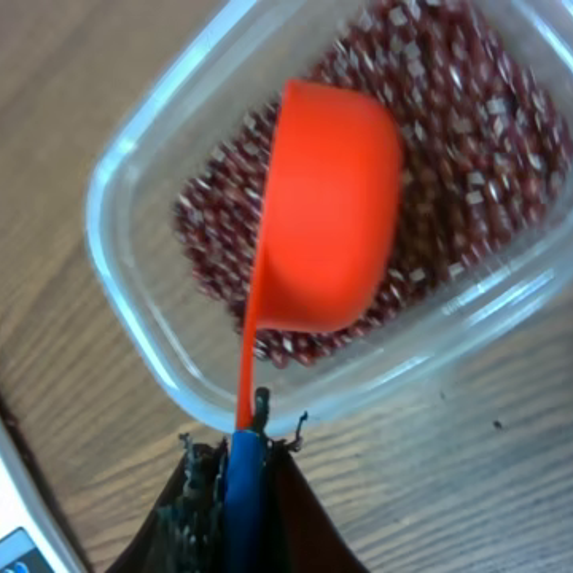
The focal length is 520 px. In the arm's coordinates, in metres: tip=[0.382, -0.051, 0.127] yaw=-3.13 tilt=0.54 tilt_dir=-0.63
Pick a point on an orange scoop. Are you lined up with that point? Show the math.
Orange scoop: at (328, 207)
Where the gripper would land: (348, 379)
Gap right in the image ≈ -0.001 m
Gap up in the image ≈ 0.050 m
Image right, in the arm's axes = (cos(yaw), sin(yaw)) = (cos(-3.13), sin(-3.13)) = (-1.000, -0.012)
Image up, in the arm's axes = (-sin(yaw), cos(yaw)) = (0.012, -1.000)
Move = gap right * image right + gap up * image up = -0.001 * (-1.000, -0.012) + 0.050 * (0.012, -1.000) = (0.002, -0.050) m
Target = tip + move = (0.382, -0.051) + (0.002, -0.050) = (0.384, -0.101) m
Distance to move = sqrt(0.002^2 + (-0.050)^2) = 0.050 m
Lined up (within 0.02 m)? 0.050 >= 0.02, so no
